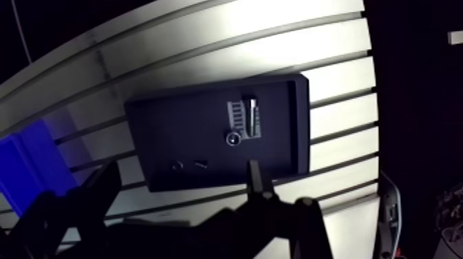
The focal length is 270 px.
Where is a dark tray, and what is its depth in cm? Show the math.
Pixel: (182, 118)
Edge pixels: (135, 144), (308, 122)
Span in pixels = √((308 - 135)² + (144 - 122)²) = 174 px
Physical span ≈ 20.8 cm
Depth = focal length · physical span / span in pixels = 270 · 20.8 / 174 = 32.3 cm
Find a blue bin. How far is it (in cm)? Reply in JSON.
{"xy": [34, 170], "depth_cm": 28.0}
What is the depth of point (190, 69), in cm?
29.9
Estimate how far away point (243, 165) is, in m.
0.342
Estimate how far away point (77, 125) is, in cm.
32.5
